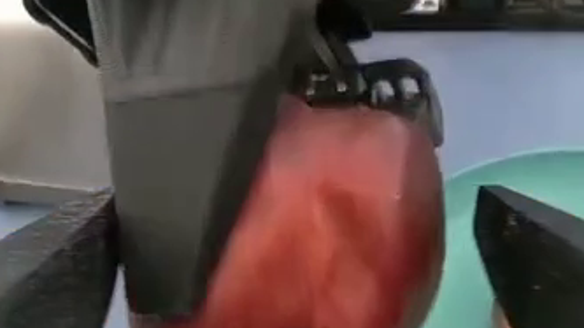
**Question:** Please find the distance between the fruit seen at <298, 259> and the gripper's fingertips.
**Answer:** 0.019 m

